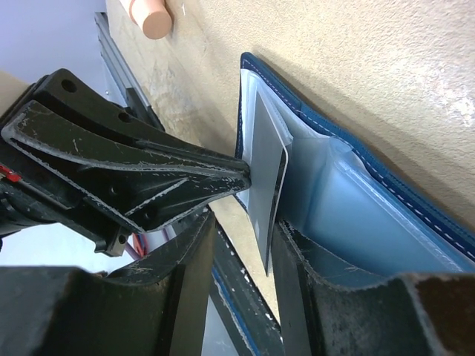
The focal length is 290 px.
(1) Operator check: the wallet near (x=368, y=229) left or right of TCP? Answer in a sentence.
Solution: In this image, the wallet near (x=368, y=229) sits on the gripper's right.
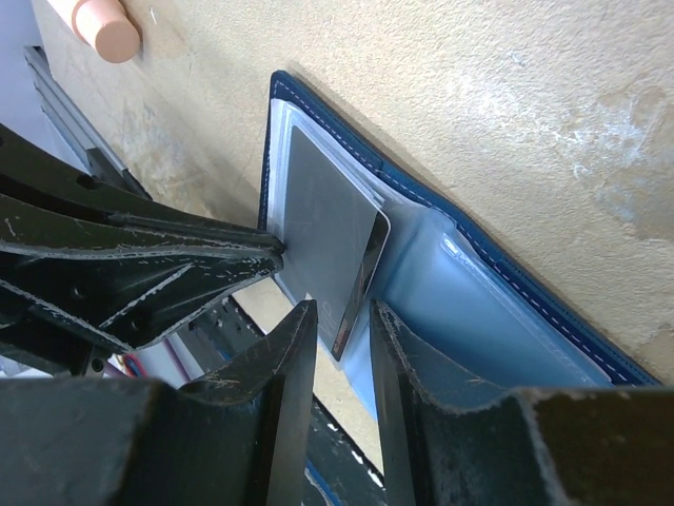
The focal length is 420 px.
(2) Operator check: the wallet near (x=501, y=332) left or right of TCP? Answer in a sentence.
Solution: In this image, the wallet near (x=501, y=332) sits on the gripper's right.
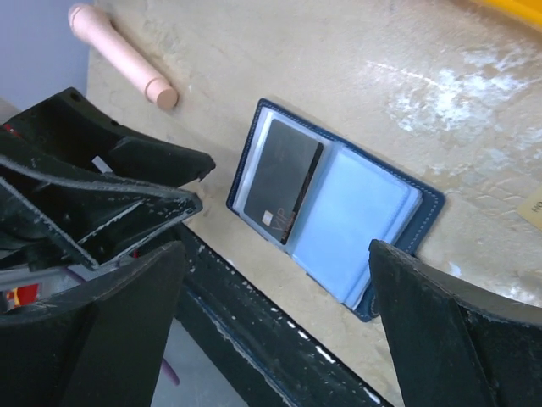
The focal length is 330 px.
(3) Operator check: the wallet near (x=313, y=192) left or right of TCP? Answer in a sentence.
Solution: In this image, the wallet near (x=313, y=192) sits on the gripper's right.
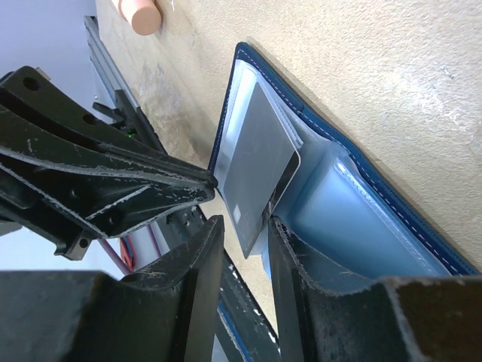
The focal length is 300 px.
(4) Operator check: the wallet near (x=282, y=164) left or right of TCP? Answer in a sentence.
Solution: In this image, the wallet near (x=282, y=164) sits on the gripper's right.
